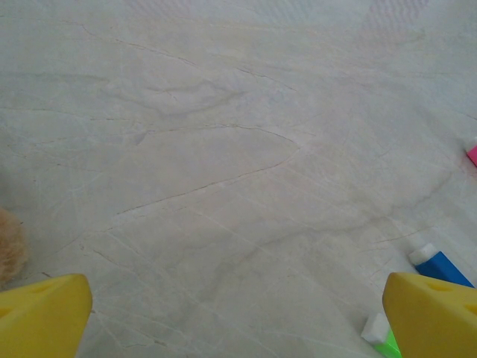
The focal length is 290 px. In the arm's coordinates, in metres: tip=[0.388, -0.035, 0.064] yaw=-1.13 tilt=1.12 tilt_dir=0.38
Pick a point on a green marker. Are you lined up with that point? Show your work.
Green marker: at (376, 332)
Spot straight below the gripper: (222, 322)
Gap right in the image ≈ 0.066 m
Gap up in the image ≈ -0.005 m
Image right, in the arm's axes = (cos(yaw), sin(yaw)) = (cos(-1.13), sin(-1.13)) = (0.427, -0.904)
Image up, in the arm's axes = (-sin(yaw), cos(yaw)) = (0.904, 0.427)
Move = gap right × image right + gap up × image up = 0.066 × (0.427, -0.904) + (-0.005) × (0.904, 0.427) = (0.024, -0.062) m
New position = tip + move = (0.388, -0.035) + (0.024, -0.062) = (0.412, -0.097) m
Distance to move = √(0.024² + (-0.062)²) = 0.066 m
Lined up (within 0.02 m)? 0.066 ≥ 0.02, so no
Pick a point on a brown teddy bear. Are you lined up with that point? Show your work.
Brown teddy bear: at (13, 256)
Spot straight below the gripper: (222, 322)
Gap right in the image ≈ -0.088 m
Gap up in the image ≈ 0.019 m
Image right, in the arm's axes = (cos(yaw), sin(yaw)) = (cos(-1.13), sin(-1.13)) = (0.427, -0.904)
Image up, in the arm's axes = (-sin(yaw), cos(yaw)) = (0.904, 0.427)
Move = gap right × image right + gap up × image up = -0.088 × (0.427, -0.904) + 0.019 × (0.904, 0.427) = (-0.020, 0.088) m
New position = tip + move = (0.388, -0.035) + (-0.020, 0.088) = (0.368, 0.053) m
Distance to move = √((-0.020)² + 0.088²) = 0.090 m
Lined up (within 0.02 m)? 0.090 ≥ 0.02, so no
